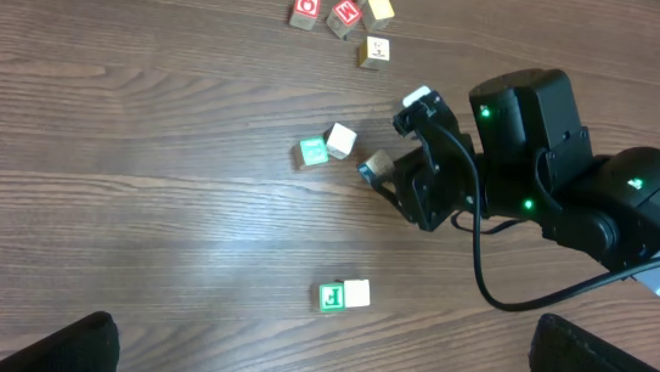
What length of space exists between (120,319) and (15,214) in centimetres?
14.8

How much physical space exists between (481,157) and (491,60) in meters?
0.316

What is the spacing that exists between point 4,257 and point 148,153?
0.170 meters

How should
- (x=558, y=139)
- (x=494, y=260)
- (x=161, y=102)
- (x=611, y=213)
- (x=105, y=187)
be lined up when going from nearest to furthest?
(x=611, y=213) < (x=558, y=139) < (x=105, y=187) < (x=161, y=102) < (x=494, y=260)

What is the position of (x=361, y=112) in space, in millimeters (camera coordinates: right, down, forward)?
(41, -97, 527)

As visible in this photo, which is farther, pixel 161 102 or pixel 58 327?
pixel 161 102

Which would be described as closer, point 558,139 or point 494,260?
point 558,139

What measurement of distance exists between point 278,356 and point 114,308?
0.603ft

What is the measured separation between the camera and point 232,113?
1.544 feet

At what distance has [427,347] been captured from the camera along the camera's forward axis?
0.503 metres

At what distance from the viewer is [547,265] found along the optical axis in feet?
1.919

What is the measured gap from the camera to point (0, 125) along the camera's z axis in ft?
1.281

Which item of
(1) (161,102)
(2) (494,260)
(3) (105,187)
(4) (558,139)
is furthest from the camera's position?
(2) (494,260)

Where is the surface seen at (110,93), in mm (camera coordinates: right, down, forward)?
(-244, -103, 430)

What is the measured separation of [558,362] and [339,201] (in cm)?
41.5

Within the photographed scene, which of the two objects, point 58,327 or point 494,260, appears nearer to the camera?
point 58,327

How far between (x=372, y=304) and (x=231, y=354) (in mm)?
177

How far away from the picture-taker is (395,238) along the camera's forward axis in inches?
20.21

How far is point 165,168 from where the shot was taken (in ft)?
1.430

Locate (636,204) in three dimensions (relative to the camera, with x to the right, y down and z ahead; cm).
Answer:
(19.7, 1.2, 25.7)

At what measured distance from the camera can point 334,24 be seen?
519mm

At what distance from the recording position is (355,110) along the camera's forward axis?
52.4 centimetres

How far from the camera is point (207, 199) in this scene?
1.458 feet
